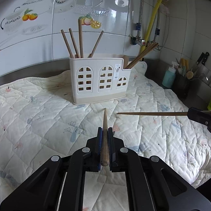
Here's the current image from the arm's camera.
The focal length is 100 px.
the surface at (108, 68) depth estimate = 265mm
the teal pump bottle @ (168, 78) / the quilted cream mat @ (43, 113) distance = 619mm
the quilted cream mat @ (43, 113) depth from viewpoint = 256mm
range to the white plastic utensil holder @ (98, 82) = 284mm
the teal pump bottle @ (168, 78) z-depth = 475mm
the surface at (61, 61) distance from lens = 330mm
